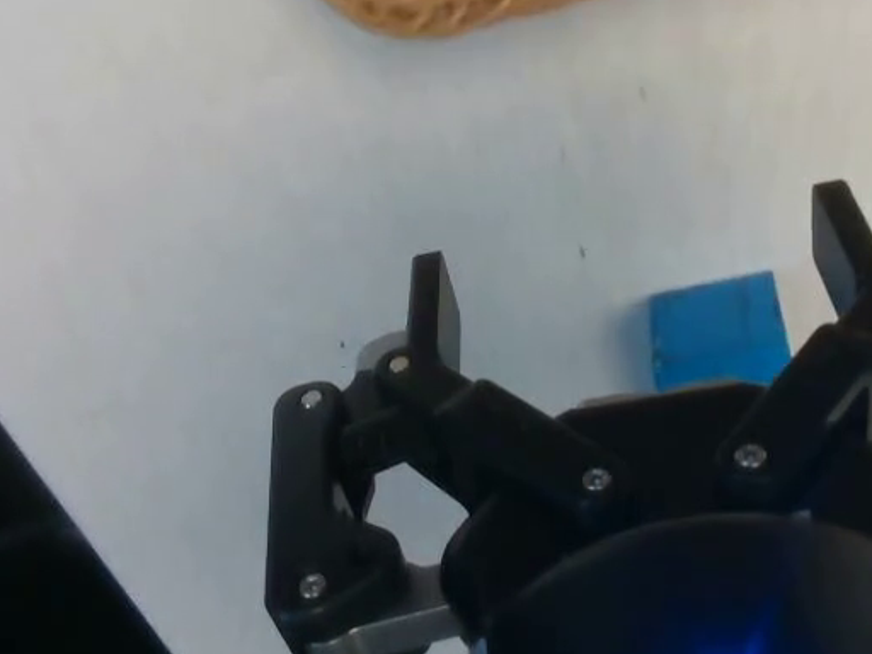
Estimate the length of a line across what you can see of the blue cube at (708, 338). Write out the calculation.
Actual size ≈ 4.8 cm
Opposite edges: (650, 350), (784, 324)
Size in pixels = sqrt((784 - 650)^2 + (350 - 324)^2) = 136 px
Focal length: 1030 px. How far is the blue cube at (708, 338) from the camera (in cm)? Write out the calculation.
Depth = focal length * actual size / size in pixels = 1030 * 4.8 / 136 = 36.4 cm
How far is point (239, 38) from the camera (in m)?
0.367
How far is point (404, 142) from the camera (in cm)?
38.5
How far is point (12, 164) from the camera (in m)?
0.406
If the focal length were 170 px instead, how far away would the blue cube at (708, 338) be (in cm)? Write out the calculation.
Depth = focal length * actual size / size in pixels = 170 * 4.8 / 136 = 6.0 cm
